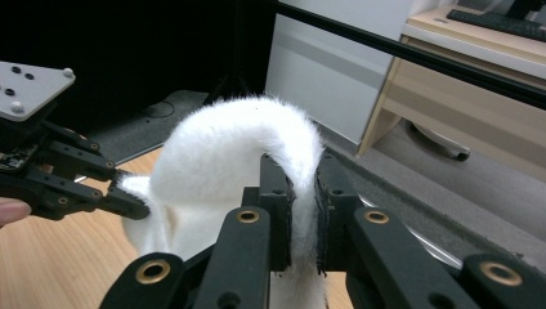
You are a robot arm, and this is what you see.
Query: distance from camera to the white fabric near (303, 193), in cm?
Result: About 9.2cm
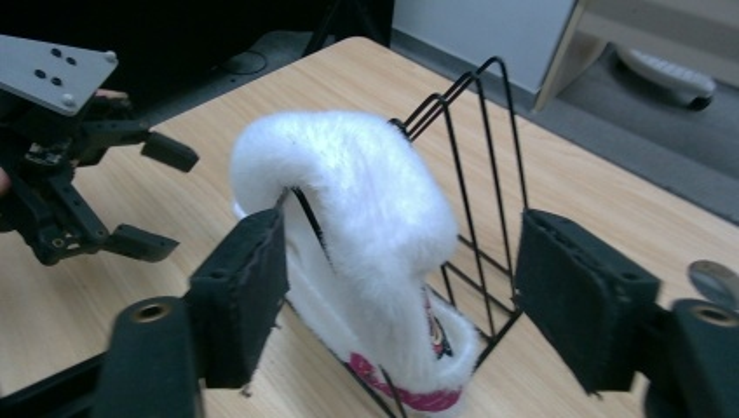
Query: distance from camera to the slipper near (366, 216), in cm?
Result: About 13.3cm
